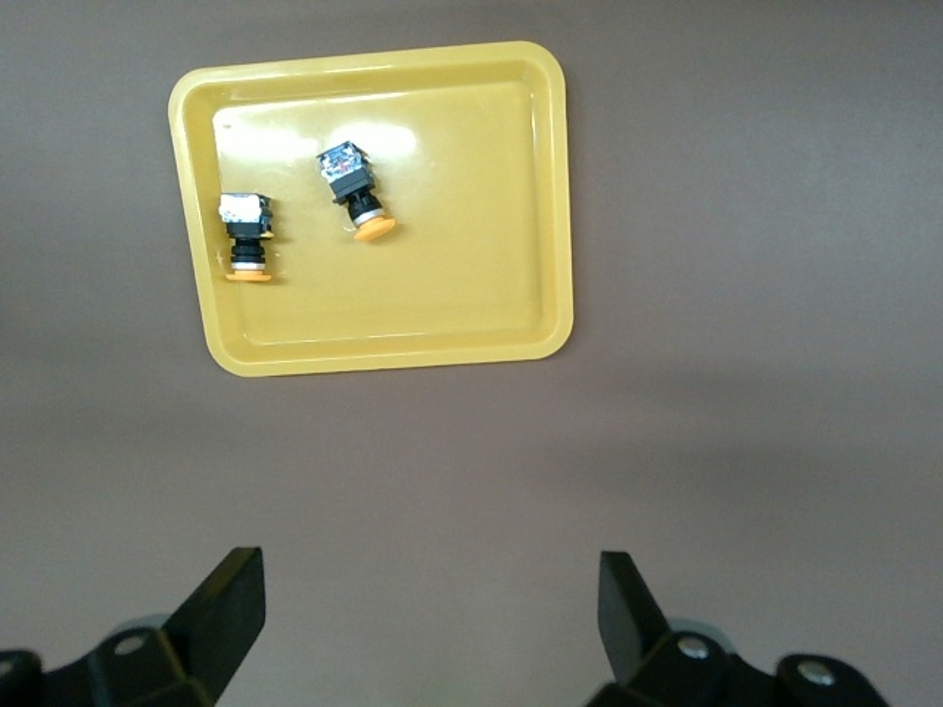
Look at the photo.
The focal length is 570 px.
If I'm looking through this camera, how far away is the yellow tray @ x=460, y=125? -> Estimated at 50.3 cm.
If the end effector should aim straight at the yellow tray, what in-plane move is needed? -> 0.1 cm to the right and 22.2 cm up should do it.
